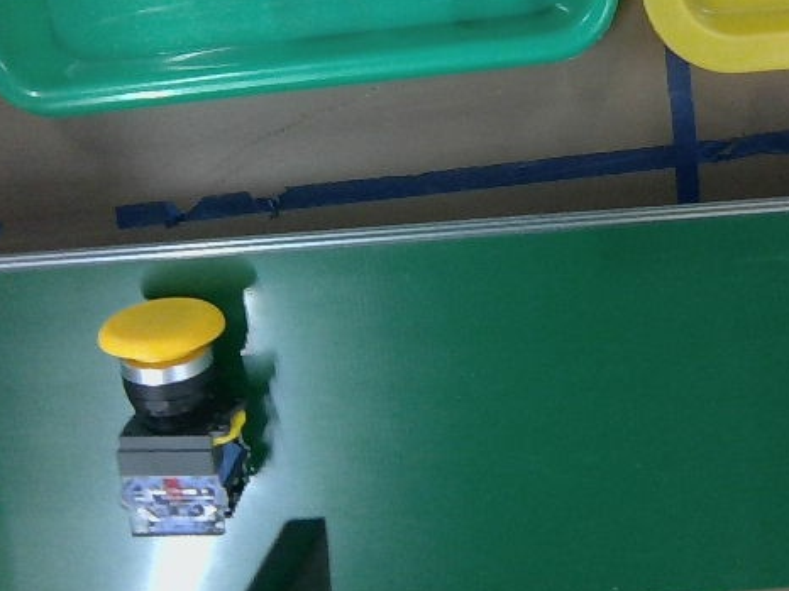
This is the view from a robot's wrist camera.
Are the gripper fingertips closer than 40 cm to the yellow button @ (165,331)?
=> yes
